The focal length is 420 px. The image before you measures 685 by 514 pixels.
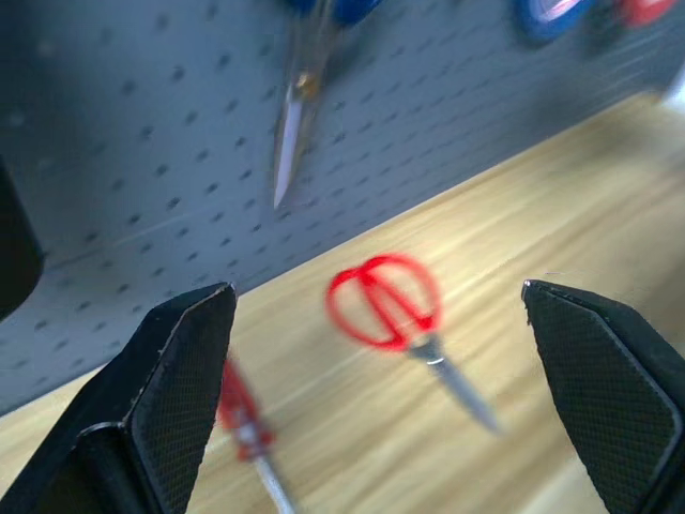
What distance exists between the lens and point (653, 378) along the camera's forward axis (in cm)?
6.3

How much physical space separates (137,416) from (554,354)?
82mm

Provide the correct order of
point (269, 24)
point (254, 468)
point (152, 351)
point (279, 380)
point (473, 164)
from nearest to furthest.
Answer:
point (152, 351) → point (269, 24) → point (254, 468) → point (279, 380) → point (473, 164)

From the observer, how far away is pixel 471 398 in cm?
26.9

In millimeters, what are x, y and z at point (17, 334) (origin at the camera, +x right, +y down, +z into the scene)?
(-192, 46, 247)

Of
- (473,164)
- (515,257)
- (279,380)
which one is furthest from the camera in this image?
(473,164)

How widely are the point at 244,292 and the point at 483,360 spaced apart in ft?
0.617

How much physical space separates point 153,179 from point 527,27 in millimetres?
308

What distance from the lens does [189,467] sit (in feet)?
0.238

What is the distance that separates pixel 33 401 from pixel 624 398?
1.082ft

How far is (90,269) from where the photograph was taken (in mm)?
247

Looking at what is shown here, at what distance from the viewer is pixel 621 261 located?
13.53 inches

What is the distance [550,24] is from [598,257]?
19.4 cm

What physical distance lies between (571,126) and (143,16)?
0.473 meters

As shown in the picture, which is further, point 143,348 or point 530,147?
point 530,147

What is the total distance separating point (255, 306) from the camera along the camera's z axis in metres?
0.321

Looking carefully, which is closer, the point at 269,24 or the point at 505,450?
the point at 269,24

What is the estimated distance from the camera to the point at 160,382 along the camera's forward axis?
0.212 ft

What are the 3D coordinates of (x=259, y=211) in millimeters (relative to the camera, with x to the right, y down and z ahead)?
(-57, -33, 297)

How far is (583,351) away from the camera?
0.260 feet

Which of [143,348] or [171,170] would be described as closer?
[143,348]

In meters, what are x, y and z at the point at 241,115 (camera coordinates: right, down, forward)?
(-0.056, -0.081, 0.239)

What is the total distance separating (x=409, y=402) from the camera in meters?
0.269
